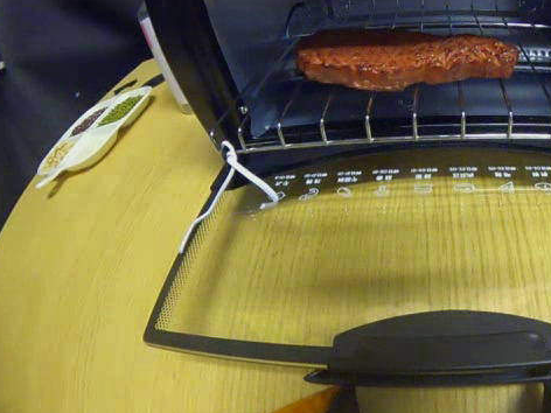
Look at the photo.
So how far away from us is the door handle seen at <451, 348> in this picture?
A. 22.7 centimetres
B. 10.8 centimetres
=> B.
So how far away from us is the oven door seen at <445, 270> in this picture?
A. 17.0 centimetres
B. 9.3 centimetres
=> A.
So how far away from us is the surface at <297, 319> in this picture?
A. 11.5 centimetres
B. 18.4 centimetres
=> B.
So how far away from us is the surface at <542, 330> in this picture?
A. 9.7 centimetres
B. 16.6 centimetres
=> A.
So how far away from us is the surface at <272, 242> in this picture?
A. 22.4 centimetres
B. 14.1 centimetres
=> A.
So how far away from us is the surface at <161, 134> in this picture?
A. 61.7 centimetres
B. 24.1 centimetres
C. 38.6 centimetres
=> C.
